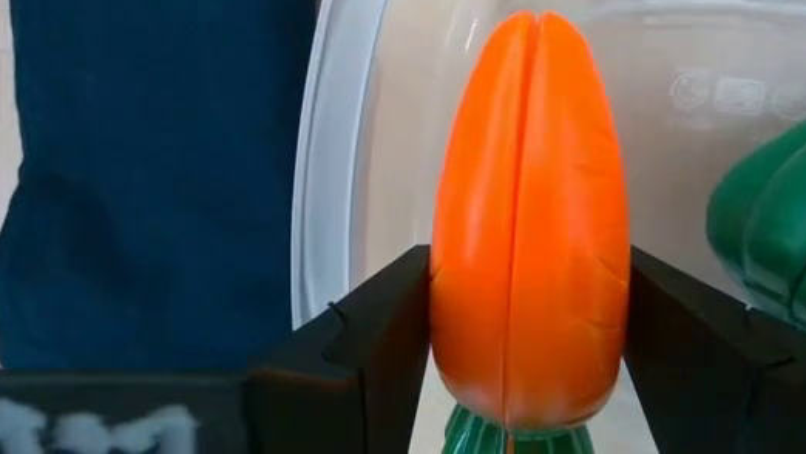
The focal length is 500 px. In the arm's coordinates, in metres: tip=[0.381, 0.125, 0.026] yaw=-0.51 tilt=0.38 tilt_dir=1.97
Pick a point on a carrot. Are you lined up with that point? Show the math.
Carrot: at (528, 237)
Where the gripper would land: (520, 262)
Offset right in the image ≈ 0.007 m
Offset up in the image ≈ 0.013 m
Image right, in the arm's axes = (cos(yaw), sin(yaw)) = (cos(-0.51), sin(-0.51)) = (0.873, -0.488)
Image up, in the arm's axes = (-sin(yaw), cos(yaw)) = (0.488, 0.873)
Move = offset right × image right + offset up × image up = 0.007 × (0.873, -0.488) + 0.013 × (0.488, 0.873) = (0.012, 0.008) m
New position = tip + move = (0.381, 0.125) + (0.012, 0.008) = (0.393, 0.133) m
Distance to move = √(0.012² + 0.008²) = 0.014 m
Lined up (within 0.02 m)? 0.014 < 0.02, so yes
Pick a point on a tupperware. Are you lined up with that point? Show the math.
Tupperware: at (745, 3)
Where the gripper would land: (520, 262)
Offset right in the image ≈ 0.046 m
Offset up in the image ≈ 0.058 m
Image right, in the arm's axes = (cos(yaw), sin(yaw)) = (cos(-0.51), sin(-0.51)) = (0.873, -0.488)
Image up, in the arm's axes = (-sin(yaw), cos(yaw)) = (0.488, 0.873)
Move = offset right × image right + offset up × image up = 0.046 × (0.873, -0.488) + 0.058 × (0.488, 0.873) = (0.068, 0.028) m
New position = tip + move = (0.381, 0.125) + (0.068, 0.028) = (0.449, 0.153) m
Distance to move = √(0.068² + 0.028²) = 0.074 m
Lined up (within 0.02 m)? 0.074 ≥ 0.02, so no
